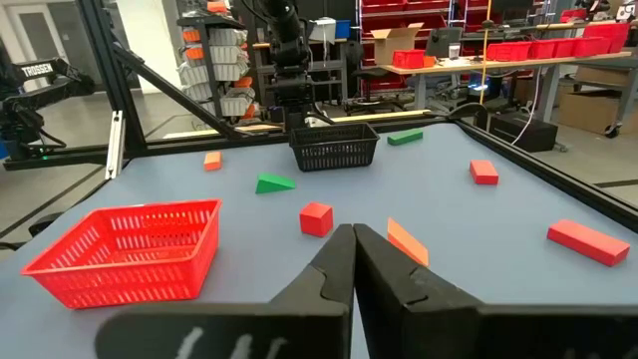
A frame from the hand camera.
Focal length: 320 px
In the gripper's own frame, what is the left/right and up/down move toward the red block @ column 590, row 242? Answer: right 25.4 centimetres; down 11.0 centimetres
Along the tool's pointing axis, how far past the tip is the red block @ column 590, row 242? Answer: 17.6 centimetres
